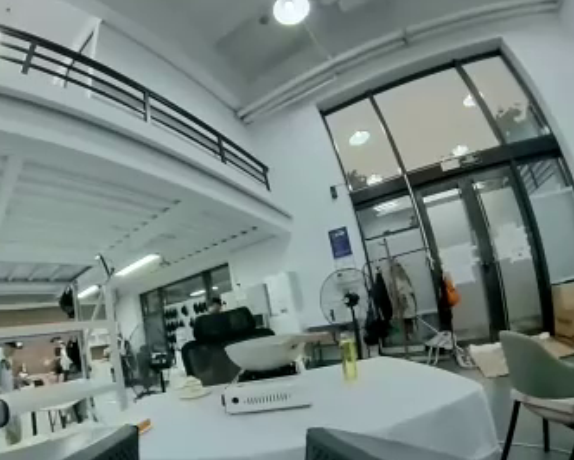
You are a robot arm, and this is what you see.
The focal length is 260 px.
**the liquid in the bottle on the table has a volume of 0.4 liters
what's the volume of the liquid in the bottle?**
the liquid's volume is 0.4 liters.

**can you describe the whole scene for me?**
it's a tall indoor room with a white mezzanine on the left and large dark-framed windows and glass doors on the right. a table with a white cloth sits in front, holding a white bowl-like object, a flat white item with slots, and a bottle of yellowish liquid. behind it are a black office chair, a standing fan, and some clothes hanging on a rack.

**Determine the distance from the point at [268, 351] to the point at [111, 123]. Round it.**
Straight line: 2.0m.

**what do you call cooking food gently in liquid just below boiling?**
simmering

**Is the point at [16, 234] farther from the camera than the point at [268, 351], or is it the other way around?**
The more distant is the point at [16, 234].

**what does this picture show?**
a high-ceilinged workspace with a white-covered table in front, chairs around it, and big glass doors at the back.

